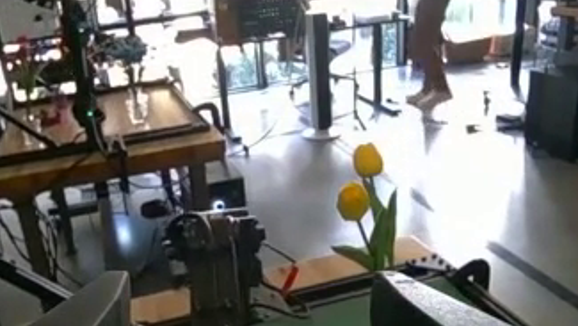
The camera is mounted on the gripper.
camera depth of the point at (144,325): 0.9 m
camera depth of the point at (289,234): 3.1 m
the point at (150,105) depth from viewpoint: 2.3 m
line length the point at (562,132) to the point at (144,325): 3.5 m
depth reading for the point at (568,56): 4.0 m
